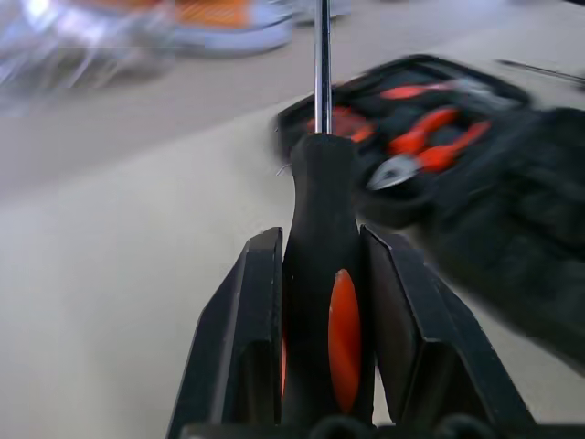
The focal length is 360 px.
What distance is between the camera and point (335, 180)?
0.322 ft

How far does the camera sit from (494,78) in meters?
0.354

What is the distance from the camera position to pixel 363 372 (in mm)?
74

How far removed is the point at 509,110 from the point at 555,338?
0.663 feet

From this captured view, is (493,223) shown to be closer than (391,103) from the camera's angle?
Yes

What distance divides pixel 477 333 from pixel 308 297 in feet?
0.106

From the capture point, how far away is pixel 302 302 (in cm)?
7.7

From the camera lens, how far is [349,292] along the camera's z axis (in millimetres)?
76

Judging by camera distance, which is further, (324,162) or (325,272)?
(324,162)

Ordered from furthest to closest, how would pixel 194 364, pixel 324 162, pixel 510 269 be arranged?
pixel 510 269
pixel 324 162
pixel 194 364

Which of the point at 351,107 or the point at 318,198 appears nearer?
the point at 318,198

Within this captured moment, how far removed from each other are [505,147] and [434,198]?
3.29 inches

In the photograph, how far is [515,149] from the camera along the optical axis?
0.253m

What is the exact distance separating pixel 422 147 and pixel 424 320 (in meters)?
0.218

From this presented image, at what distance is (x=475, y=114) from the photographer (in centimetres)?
29.3

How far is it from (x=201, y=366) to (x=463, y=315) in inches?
1.79

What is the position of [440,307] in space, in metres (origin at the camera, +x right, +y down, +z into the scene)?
(0.026, 0.015, 0.063)

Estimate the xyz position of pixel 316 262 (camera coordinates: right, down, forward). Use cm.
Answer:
(0.5, 0.9, 8.0)

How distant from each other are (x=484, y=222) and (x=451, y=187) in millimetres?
28

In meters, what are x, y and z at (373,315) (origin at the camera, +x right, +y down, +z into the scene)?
(0.017, 0.021, 0.078)

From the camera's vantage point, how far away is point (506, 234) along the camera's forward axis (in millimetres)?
210

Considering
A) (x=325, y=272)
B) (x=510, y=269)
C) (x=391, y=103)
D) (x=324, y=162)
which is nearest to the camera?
(x=325, y=272)

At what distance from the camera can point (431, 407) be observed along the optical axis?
0.061m
